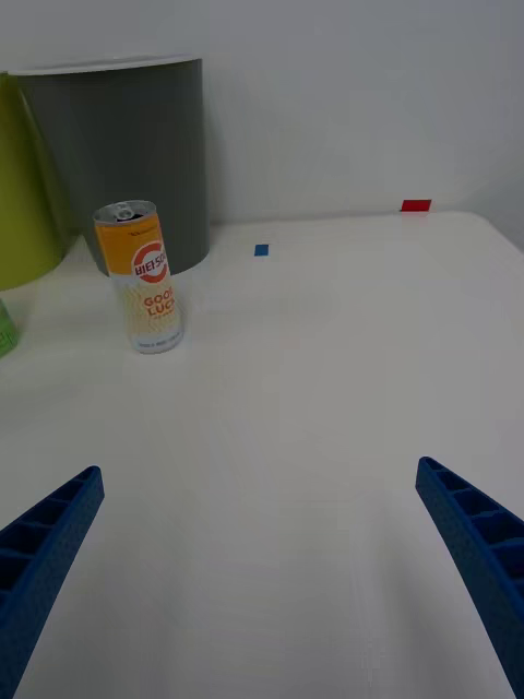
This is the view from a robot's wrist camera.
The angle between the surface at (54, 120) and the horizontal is 80°.
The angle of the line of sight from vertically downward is 52°.
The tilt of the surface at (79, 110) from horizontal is 79°.
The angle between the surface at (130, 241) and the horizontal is 90°.
